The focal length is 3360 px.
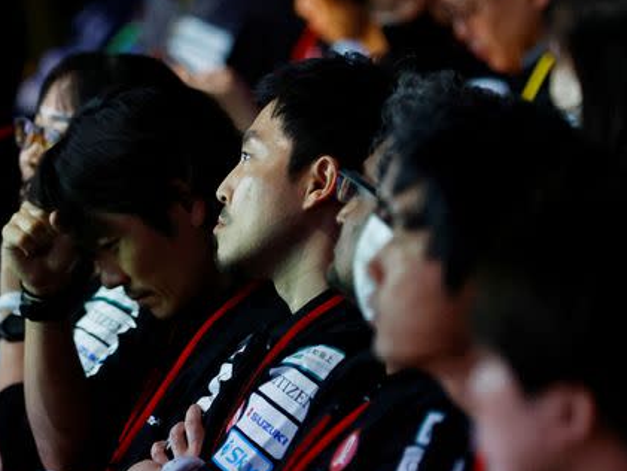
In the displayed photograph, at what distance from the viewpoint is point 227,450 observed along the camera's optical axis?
4.52 meters

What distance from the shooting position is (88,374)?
566 cm

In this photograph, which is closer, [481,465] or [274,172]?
[481,465]

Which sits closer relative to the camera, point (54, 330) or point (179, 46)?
point (54, 330)

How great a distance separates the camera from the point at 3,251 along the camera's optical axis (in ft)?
17.8

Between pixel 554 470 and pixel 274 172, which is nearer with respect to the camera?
pixel 554 470

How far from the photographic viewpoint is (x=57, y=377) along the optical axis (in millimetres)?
5361

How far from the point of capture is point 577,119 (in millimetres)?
7058

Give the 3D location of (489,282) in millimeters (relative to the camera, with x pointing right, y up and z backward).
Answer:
(159, -43, -3050)

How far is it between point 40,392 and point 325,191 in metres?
0.73

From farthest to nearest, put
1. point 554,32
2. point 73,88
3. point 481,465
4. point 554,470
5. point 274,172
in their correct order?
point 554,32 → point 73,88 → point 274,172 → point 481,465 → point 554,470

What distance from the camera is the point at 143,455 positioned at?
514 cm

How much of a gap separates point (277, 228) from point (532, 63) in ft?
10.4

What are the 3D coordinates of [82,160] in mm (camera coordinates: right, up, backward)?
(-354, 115, -5142)

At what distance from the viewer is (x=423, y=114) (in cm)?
389

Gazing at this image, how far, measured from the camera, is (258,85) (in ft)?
17.3

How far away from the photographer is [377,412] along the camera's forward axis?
420cm

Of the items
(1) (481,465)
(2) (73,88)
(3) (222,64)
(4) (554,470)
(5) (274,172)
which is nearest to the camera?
(4) (554,470)

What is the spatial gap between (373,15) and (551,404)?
6353mm

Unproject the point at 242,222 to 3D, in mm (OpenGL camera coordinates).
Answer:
(-105, 19, -4929)

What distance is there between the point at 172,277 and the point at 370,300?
56.2 inches

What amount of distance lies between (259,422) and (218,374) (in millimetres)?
494

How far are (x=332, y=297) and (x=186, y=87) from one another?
2.85 ft
